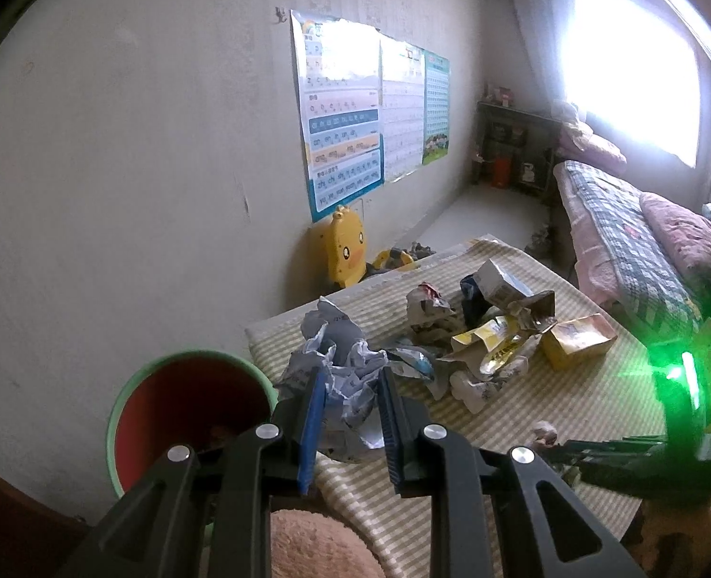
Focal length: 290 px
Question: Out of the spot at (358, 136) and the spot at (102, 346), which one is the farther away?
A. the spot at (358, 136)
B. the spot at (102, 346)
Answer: A

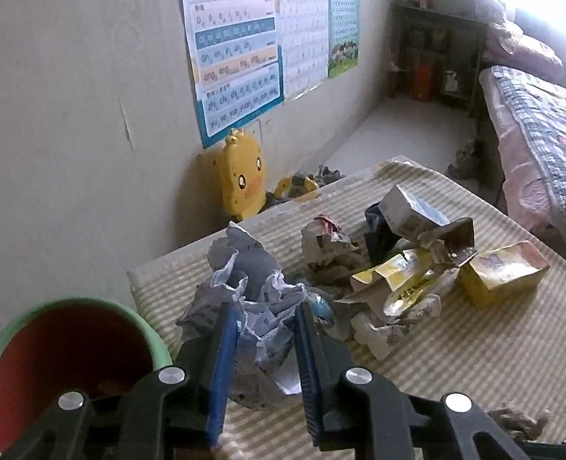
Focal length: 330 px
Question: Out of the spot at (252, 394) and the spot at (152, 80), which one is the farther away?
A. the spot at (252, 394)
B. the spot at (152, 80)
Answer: B

